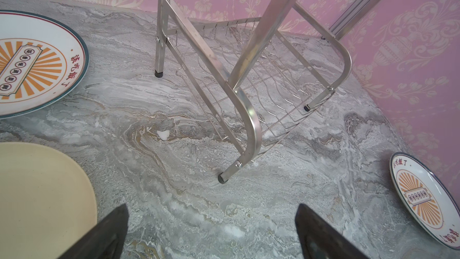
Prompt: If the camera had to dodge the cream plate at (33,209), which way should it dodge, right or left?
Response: right

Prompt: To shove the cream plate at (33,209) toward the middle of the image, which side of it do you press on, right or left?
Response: left

